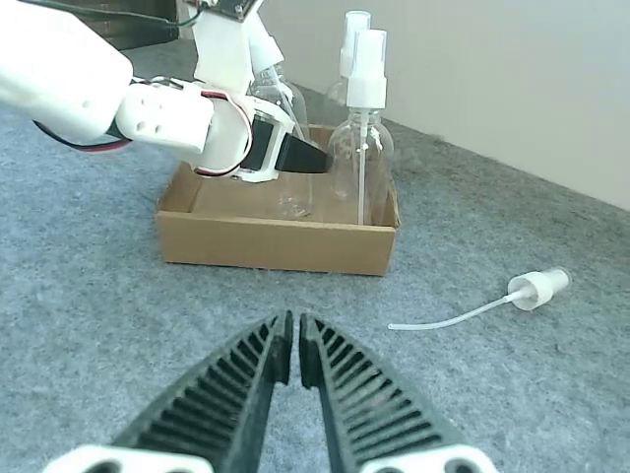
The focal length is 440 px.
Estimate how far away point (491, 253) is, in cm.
33.7
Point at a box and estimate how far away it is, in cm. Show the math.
Location: (198, 234)
Opposite edges: (158, 211), (396, 227)
Size in the image = sqrt((396 - 158)**2 + (227 - 211)**2) = 239 px
True size ~ 15.0 cm
Depth = focal length * true size / size in the image = 440 * 15.0 / 239 = 27.6 cm
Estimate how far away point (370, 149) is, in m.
0.27
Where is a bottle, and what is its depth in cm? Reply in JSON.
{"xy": [361, 143], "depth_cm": 26.8}
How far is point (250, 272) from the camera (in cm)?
29.9
